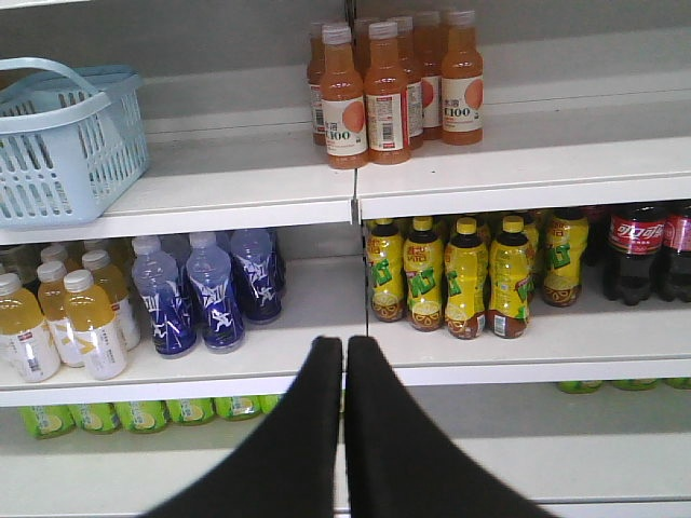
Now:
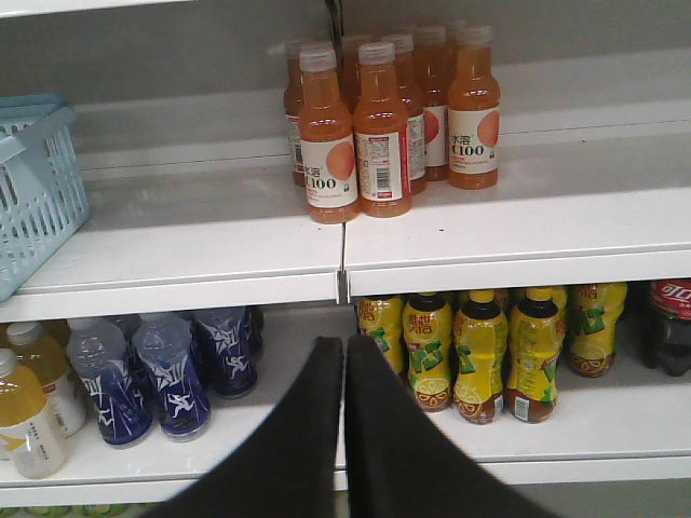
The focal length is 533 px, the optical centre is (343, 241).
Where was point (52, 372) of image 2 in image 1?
[117, 294]
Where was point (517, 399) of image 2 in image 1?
[496, 317]
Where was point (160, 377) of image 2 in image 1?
[206, 296]
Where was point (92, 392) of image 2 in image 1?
[150, 308]
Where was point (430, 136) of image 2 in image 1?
[426, 101]
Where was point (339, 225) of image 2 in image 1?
[352, 170]
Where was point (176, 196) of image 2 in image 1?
[217, 153]
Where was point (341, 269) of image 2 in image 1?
[354, 198]
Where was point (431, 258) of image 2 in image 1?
[424, 189]
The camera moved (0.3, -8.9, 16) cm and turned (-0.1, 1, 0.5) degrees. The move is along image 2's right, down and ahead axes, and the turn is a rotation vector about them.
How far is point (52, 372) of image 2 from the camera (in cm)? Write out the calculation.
Same point in image 1: (117, 294)
Lens distortion: small
Without the rotation = (117, 294) rotated by (0.1, -1, -0.5) degrees = (106, 295)
Disparity in y = 295 - 372 = -77 px
Pixels from centre = 295 - 241 = 54 px
Depth = (focal length · move down - pixels from centre · move ahead) / disparity = (533 · (-8.9) - 54 · 16) / (-77) = (-4743.7 - 864) / (-77) = -5607.7 / (-77) = 72.8 cm
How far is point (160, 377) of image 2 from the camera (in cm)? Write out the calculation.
Same point in image 1: (206, 296)
Lens distortion: small
Without the rotation = (206, 296) rotated by (0.1, -1, -0.5) degrees = (197, 297)
Disparity in y = 297 - 377 = -80 px
Pixels from centre = 297 - 241 = 56 px
Depth = (focal length · move down - pixels from centre · move ahead) / disparity = (533 · (-8.9) - 56 · 16) / (-80) = (-4743.7 - 896) / (-80) = -5639.7 / (-80) = 70.5 cm
